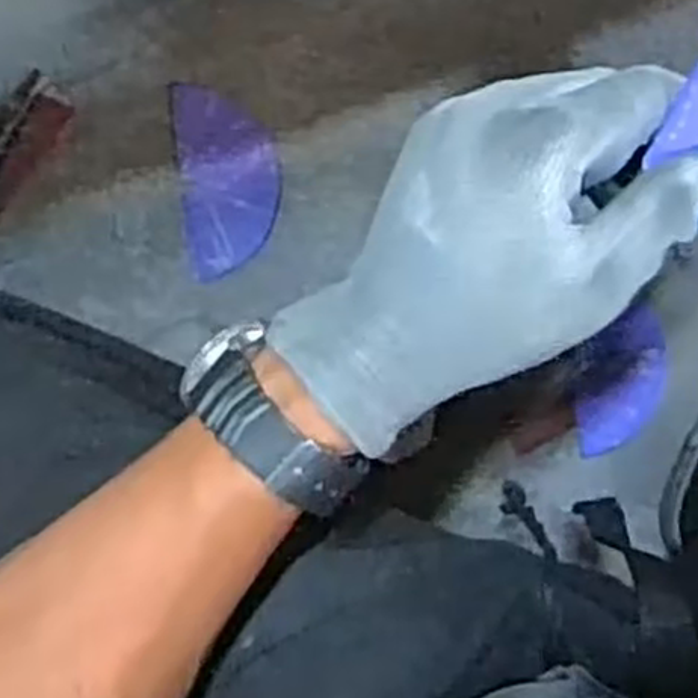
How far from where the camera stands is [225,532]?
36.8cm

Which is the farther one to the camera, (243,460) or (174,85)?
(174,85)

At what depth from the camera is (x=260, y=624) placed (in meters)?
0.446

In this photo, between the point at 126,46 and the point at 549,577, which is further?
the point at 126,46

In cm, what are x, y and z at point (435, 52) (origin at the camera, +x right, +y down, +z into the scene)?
(6.8, -23.1, 85.3)

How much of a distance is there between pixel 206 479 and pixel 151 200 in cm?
52.2

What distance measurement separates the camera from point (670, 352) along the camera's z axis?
0.828 metres

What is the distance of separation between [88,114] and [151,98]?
0.048 metres

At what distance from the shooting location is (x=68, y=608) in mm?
371

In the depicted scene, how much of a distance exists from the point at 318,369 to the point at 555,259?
84 millimetres

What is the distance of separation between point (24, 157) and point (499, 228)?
59.8 centimetres

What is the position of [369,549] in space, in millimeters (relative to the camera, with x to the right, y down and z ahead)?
(9, 86, 473)

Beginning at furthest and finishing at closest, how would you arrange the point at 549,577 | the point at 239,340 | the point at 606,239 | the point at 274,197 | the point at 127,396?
the point at 274,197 → the point at 549,577 → the point at 127,396 → the point at 239,340 → the point at 606,239

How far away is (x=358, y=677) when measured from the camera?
1.561ft

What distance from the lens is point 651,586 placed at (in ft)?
1.613

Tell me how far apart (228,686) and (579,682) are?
0.514 feet

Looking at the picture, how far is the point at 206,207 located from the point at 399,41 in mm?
197

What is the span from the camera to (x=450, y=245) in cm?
34.4

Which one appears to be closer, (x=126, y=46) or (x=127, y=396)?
(x=127, y=396)

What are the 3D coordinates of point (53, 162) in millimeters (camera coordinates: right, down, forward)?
(-218, -139, 854)

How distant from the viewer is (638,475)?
81.7 centimetres

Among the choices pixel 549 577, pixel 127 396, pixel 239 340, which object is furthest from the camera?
pixel 549 577

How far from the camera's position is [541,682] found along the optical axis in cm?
48.5
